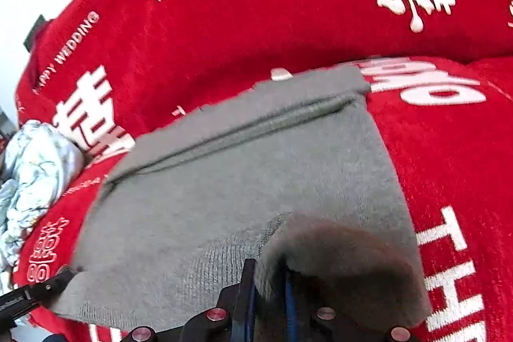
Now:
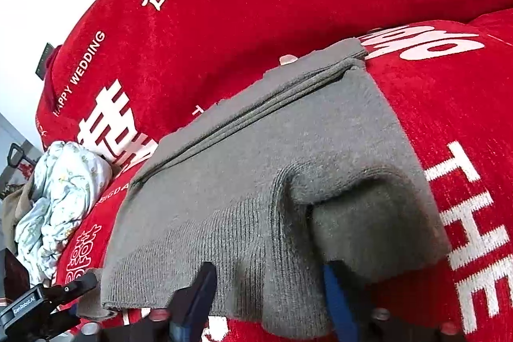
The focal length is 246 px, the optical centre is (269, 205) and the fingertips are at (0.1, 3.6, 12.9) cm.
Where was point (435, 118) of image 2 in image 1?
[432, 178]
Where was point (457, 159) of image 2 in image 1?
[449, 225]
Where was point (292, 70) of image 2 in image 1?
[288, 92]
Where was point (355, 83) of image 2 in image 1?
[355, 121]
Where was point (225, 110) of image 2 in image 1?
[212, 121]
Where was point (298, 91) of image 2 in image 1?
[294, 118]
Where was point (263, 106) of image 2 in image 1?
[255, 128]
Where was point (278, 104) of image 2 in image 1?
[270, 128]
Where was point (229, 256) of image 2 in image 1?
[212, 300]
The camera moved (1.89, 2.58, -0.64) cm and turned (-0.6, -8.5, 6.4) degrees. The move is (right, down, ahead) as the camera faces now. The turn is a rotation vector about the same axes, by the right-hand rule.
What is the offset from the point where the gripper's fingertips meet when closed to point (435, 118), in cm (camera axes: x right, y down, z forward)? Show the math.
In image 1: (432, 178)
Lens distortion: too large to triangulate
Depth by eye: about 13.7 cm
Right of the camera: about 11.8 cm
Down from the camera: about -6.2 cm
From the fingertips = (right, down, depth) - fingertips = (11.8, -6.2, 13.7) - (0.1, 3.6, 12.9) = (11.7, -9.8, 0.8) cm
Would closing now pinch that exact spot? no
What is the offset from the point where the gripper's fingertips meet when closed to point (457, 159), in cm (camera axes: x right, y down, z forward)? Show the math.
In image 1: (449, 225)
Lens distortion: large, but it has little effect on this depth
Without the rotation = (449, 225) rotated by (0.6, 8.5, -6.4) degrees = (513, 200)
Disparity in x = 513 - 457 = 56 px
Pixels from centre = 513 - 269 = 244 px
Depth = (focal length * move right - pixels from centre * move ahead) / disparity = (246 * 1.89 - 244 * (-0.64)) / 56 = (464.94 - (-156.16)) / 56 = 621.1 / 56 = 11.1 cm
Right of the camera: about 11.1 cm
Down from the camera: about -2.7 cm
From the fingertips = (right, down, depth) - fingertips = (11.1, -2.7, 11.1) - (0.1, 3.6, 12.9) = (11.0, -6.3, -1.8) cm
Would closing now pinch that exact spot? no
